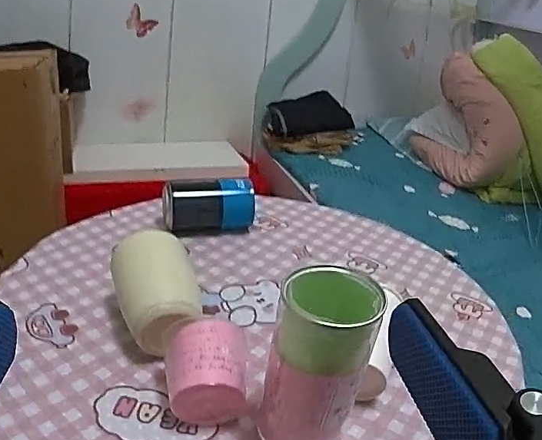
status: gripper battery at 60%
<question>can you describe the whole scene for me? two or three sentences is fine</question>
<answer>a round table with a pink and white checkered cartoon tablecloth holds a cream cup on its side, a small pink cup, a clear-rimmed green and pink cup and a black and blue cylinder. behind it there's a teal bed with pillows and folded dark fabric, plus a pale wall with butterfly decorations. a cardboard box sits off to the left, and dark blue gripper parts show at the edges.</answer>
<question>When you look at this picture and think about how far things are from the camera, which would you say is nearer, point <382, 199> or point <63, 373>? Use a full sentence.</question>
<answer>Of point <382, 199> and point <63, 373>, nearest the camera position is point <63, 373>.</answer>
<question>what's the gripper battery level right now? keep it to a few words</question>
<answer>60%</answer>
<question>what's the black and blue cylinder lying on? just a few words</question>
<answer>the checkered tablecloth</answer>
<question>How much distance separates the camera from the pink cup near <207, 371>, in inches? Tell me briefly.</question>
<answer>The pink cup near <207, 371> sits 12.7 inches from the camera.</answer>
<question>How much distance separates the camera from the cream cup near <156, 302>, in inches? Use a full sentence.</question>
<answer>In this image, the depth of the cream cup near <156, 302> is roughly 14.8 inches.</answer>
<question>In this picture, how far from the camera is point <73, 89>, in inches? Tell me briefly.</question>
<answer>The photo places point <73, 89> at a depth of 58.3 inches.</answer>
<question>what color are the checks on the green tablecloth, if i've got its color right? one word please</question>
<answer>pink</answer>
